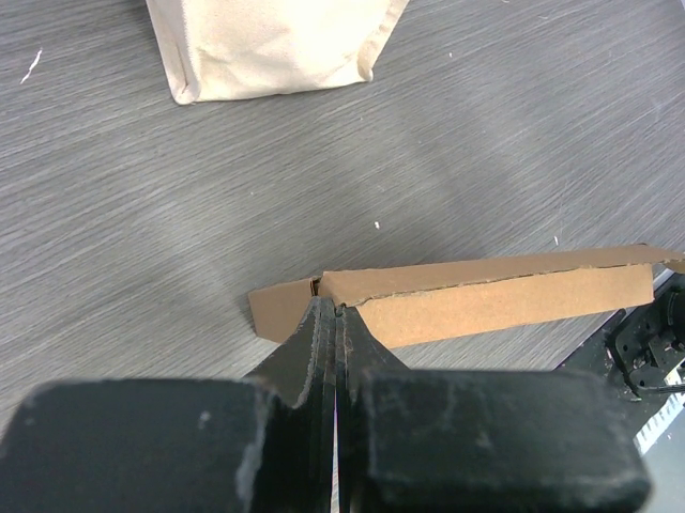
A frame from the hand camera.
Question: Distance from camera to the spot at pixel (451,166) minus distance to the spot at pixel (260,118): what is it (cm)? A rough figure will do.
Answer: ~6 cm

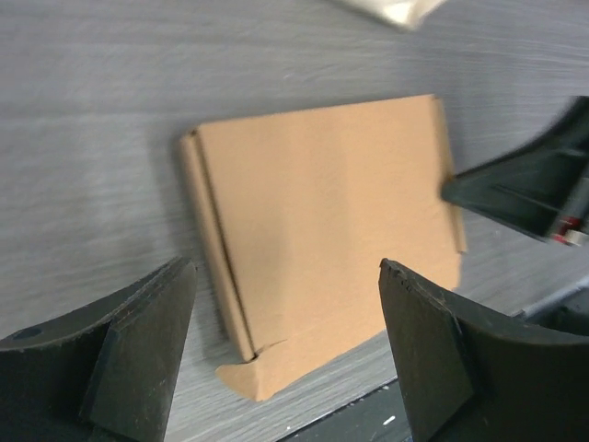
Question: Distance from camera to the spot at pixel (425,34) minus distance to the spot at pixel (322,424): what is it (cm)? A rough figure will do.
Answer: ~5 cm

